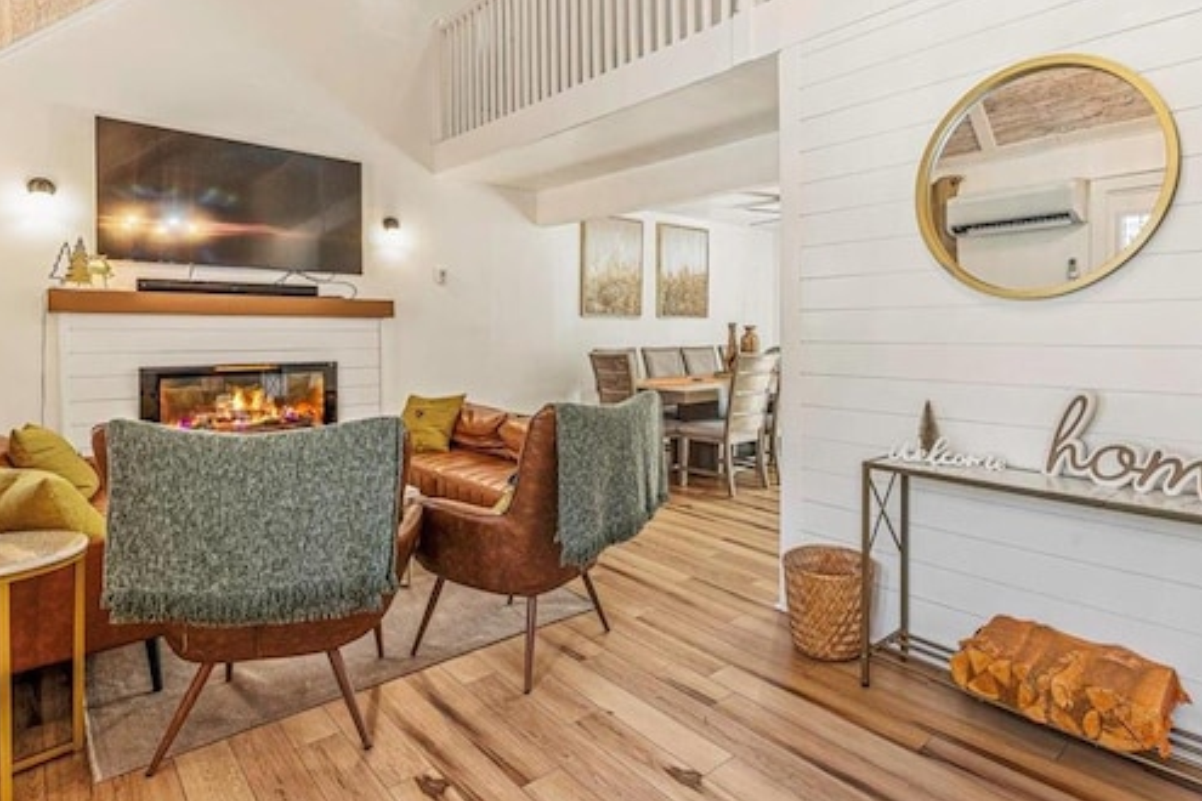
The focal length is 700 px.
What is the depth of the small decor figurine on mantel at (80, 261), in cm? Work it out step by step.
Edges: (49, 272), (112, 271)
Real size: about 35.0 cm
Size in the image = sqrt((112 - 49)^2 + (272 - 271)^2) = 63 px
Depth = focal length * real size / size in the image = 700 * 35.0 / 63 = 388.9 cm
